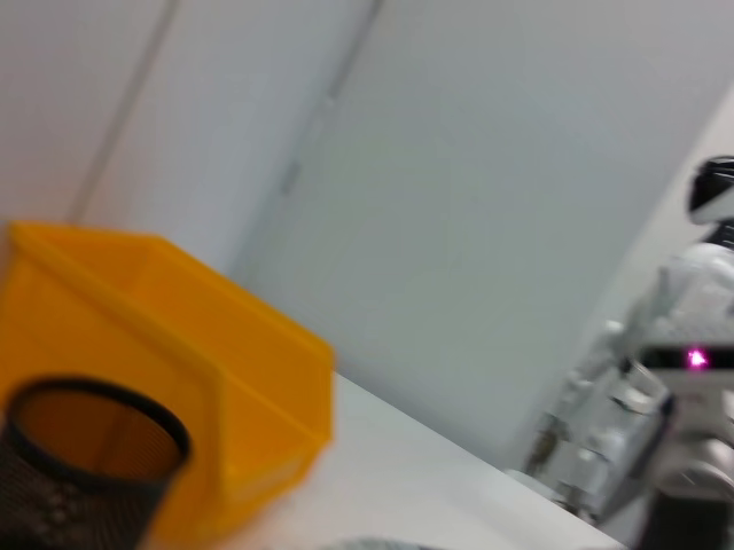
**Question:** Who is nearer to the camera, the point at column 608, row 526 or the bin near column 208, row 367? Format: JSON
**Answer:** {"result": "bin near column 208, row 367"}

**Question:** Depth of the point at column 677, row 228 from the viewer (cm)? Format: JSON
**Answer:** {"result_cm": 240}

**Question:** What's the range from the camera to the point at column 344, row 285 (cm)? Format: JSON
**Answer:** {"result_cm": 87}

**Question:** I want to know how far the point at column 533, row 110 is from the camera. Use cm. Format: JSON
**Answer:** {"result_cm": 79}

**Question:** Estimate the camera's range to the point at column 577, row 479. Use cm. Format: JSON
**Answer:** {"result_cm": 196}

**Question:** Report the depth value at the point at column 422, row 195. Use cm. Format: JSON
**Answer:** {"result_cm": 83}

